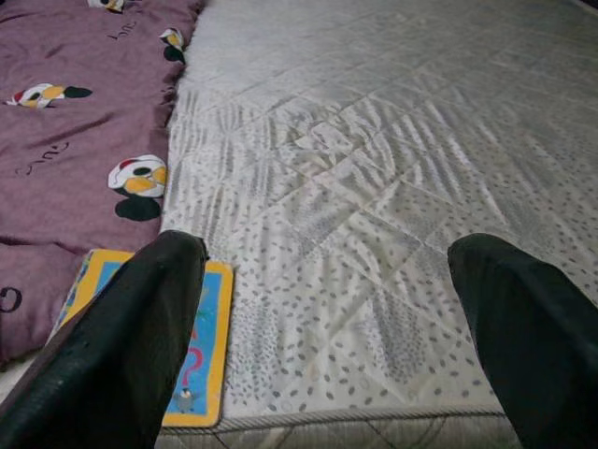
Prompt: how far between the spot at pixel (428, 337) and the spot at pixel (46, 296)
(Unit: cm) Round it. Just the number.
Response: 41

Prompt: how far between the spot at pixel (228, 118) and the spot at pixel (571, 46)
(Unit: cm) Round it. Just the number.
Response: 95

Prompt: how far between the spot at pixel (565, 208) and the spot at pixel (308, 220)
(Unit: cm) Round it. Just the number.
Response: 39

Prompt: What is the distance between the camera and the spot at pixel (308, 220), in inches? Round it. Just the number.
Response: 21

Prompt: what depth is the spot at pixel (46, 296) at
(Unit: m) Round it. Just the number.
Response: 0.39

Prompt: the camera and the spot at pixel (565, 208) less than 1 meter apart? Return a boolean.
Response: True

